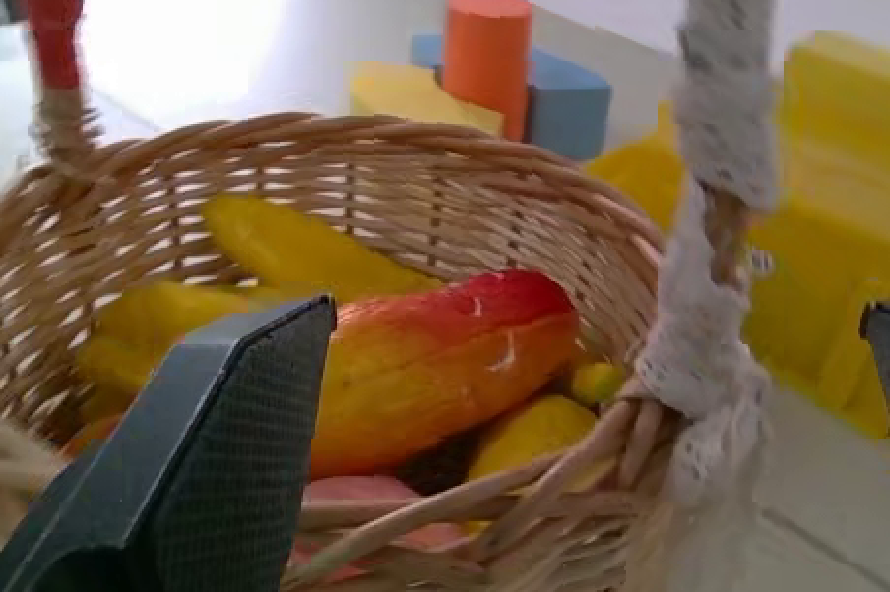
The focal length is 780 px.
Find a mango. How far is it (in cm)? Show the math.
Pixel: (434, 364)
Opposite edges: (423, 294), (453, 434)
Apparent size = sqrt((453 - 423)^2 + (434 - 294)^2) = 143 px
True size ≈ 4.4 cm
Distance = focal length * true size / apparent size = 780 * 4.4 / 143 = 24.0 cm
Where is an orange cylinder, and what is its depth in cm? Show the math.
Pixel: (489, 24)
Opposite edges: (444, 61), (527, 66)
Apparent size = sqrt((527 - 444)^2 + (66 - 61)^2) = 83 px
True size ≈ 4.6 cm
Distance = focal length * true size / apparent size = 780 * 4.6 / 83 = 43.2 cm
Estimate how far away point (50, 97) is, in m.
0.212
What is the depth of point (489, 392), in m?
0.230
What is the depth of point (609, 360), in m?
0.261
